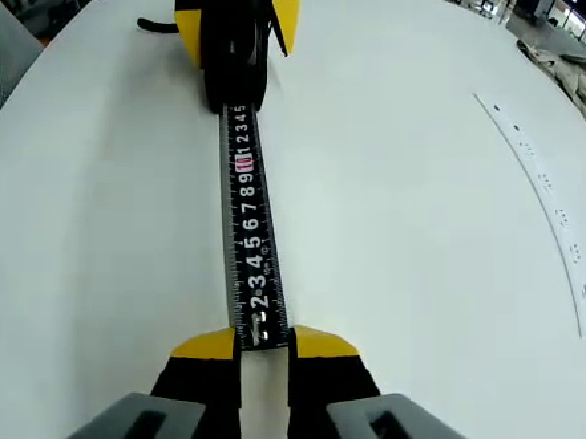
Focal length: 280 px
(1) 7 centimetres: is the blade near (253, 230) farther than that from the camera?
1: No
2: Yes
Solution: 2
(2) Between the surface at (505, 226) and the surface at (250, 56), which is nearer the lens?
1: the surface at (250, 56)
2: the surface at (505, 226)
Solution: 1
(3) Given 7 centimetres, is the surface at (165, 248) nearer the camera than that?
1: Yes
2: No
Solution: 2
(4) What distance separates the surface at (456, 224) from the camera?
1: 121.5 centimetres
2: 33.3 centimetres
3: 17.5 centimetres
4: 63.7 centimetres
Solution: 3
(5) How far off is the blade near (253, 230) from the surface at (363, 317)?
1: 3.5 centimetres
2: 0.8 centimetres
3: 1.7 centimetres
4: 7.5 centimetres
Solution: 4
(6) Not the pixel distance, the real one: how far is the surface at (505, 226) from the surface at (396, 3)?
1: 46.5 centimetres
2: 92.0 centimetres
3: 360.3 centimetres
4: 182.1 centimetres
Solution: 1
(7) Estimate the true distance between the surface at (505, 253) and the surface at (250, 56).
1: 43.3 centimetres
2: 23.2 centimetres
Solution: 2
